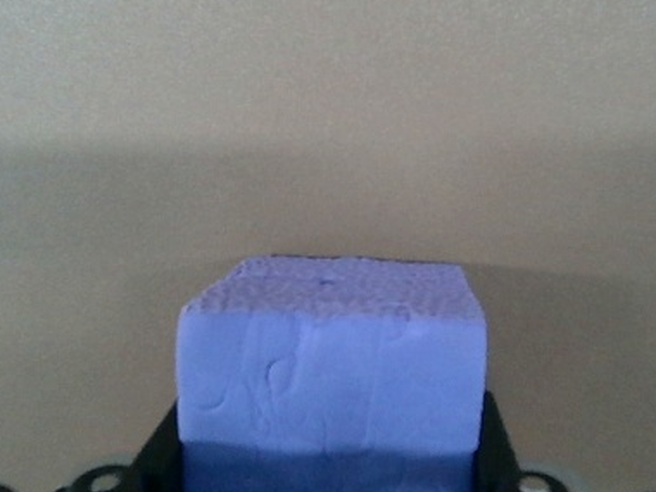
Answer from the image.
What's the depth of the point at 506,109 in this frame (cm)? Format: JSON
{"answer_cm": 16.2}

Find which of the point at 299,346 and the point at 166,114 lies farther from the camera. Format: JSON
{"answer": "point at 166,114"}

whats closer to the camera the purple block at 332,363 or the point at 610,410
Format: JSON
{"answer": "purple block at 332,363"}

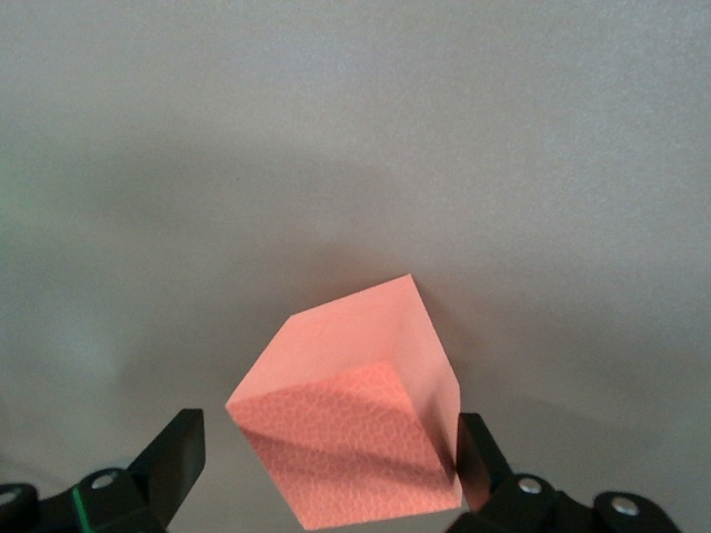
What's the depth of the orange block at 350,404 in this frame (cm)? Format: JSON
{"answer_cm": 12.6}

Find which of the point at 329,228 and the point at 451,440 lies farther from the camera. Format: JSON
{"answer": "point at 329,228"}

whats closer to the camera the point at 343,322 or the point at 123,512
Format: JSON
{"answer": "point at 123,512"}

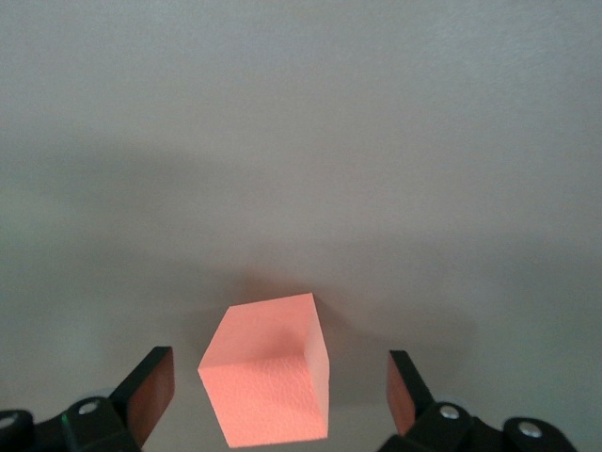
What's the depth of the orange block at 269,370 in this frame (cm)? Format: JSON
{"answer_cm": 17.2}

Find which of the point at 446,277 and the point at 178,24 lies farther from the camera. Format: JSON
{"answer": "point at 446,277"}

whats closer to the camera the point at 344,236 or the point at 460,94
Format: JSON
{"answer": "point at 460,94"}

